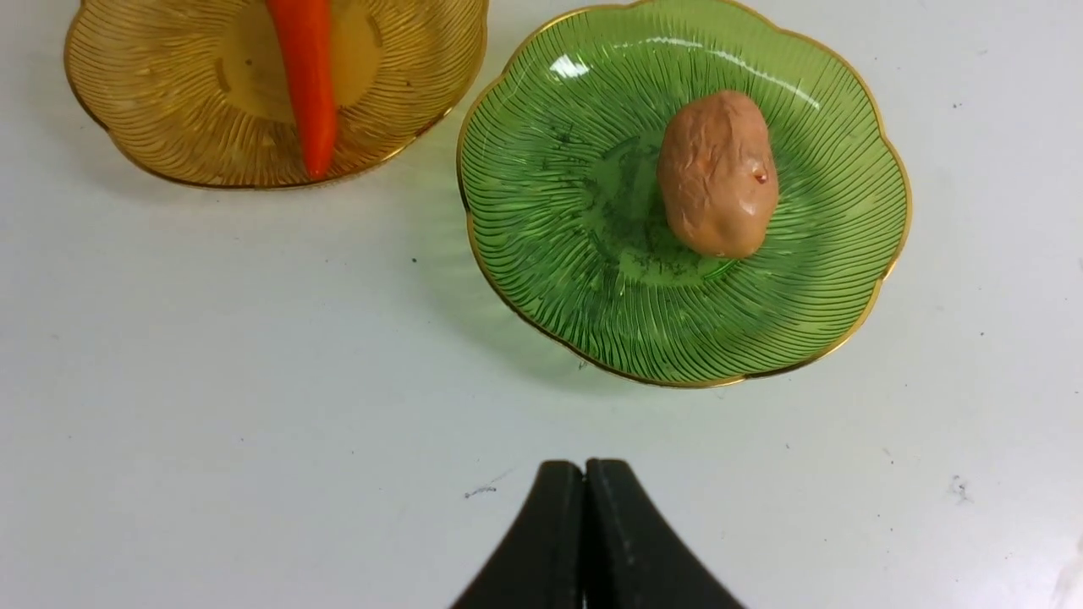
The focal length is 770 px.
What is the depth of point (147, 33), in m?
0.48
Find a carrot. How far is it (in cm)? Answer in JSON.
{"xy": [306, 53], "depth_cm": 46.1}
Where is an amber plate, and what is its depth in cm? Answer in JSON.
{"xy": [174, 70], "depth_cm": 48.2}
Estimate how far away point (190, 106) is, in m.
0.47
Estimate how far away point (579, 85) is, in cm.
48.2
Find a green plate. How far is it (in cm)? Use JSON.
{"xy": [686, 320], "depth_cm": 44.4}
